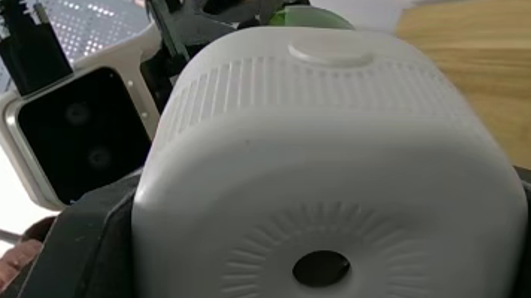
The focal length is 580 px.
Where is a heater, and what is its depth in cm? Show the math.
Position in the image: (333, 254)
Edge pixels: (133, 236), (522, 236)
Apparent size = 522 - 133 = 389 px
True size ~ 5.5 cm
Depth = focal length * true size / apparent size = 580 * 5.5 / 389 = 8.2 cm
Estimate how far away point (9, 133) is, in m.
0.200
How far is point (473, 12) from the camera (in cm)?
60.4
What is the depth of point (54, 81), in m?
0.207
